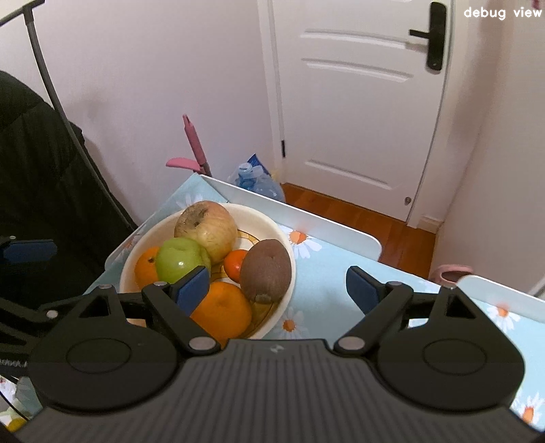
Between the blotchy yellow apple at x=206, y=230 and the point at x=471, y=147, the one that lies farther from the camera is the point at x=471, y=147.
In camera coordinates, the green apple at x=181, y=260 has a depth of 20cm.
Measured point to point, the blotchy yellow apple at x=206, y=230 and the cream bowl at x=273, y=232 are 8cm apart.
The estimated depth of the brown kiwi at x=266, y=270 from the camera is 22cm.
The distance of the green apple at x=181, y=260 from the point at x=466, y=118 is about 107cm.
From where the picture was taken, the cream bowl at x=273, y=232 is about 29cm away.
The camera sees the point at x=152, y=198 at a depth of 83cm.
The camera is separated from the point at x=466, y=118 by 74cm.
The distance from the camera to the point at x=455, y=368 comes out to 4cm.
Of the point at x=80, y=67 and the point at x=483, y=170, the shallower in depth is the point at x=80, y=67.
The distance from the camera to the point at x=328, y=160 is 129cm.
